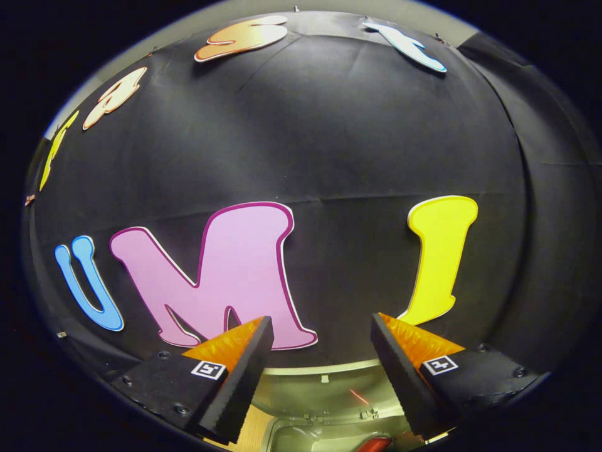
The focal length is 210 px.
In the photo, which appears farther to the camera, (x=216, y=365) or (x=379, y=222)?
(x=379, y=222)

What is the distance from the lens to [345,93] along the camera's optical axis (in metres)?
0.238

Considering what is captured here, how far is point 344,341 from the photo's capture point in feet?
1.052

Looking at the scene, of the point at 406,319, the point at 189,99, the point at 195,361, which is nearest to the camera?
the point at 195,361

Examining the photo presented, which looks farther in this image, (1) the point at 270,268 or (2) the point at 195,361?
(1) the point at 270,268

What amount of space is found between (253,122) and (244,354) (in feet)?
0.950

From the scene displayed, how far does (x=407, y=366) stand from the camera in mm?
61

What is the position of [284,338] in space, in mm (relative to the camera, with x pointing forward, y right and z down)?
(309, -34, 227)

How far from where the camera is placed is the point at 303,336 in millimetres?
310

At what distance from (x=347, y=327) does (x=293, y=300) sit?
0.393 feet

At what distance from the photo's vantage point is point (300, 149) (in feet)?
0.827

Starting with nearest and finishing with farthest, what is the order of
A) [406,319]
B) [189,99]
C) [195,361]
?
[195,361], [189,99], [406,319]

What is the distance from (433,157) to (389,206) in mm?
129

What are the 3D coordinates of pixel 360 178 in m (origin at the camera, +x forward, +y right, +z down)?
(0.261, 0.080, -0.074)

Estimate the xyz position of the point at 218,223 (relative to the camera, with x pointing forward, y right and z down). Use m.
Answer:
(0.262, -0.113, -0.004)

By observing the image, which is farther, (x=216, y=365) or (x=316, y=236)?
(x=316, y=236)

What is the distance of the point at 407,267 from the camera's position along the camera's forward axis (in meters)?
0.289

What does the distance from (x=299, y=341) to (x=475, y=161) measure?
513mm

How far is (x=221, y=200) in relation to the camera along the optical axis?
0.258 m

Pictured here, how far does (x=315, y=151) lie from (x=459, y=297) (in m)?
0.446

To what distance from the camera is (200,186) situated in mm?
253

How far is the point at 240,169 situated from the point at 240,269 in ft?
0.514

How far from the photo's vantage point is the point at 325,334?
31.3 centimetres
